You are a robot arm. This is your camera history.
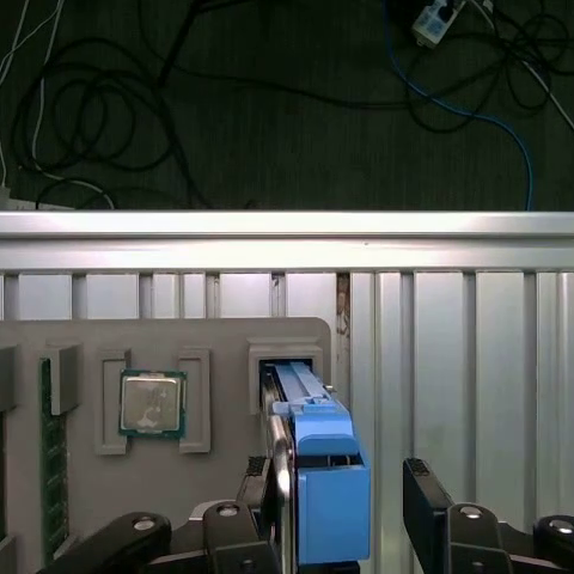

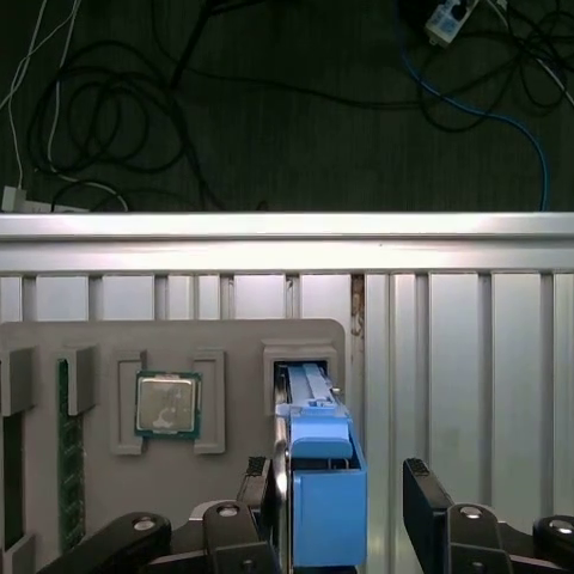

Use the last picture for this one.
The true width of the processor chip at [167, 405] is 3.7 cm.
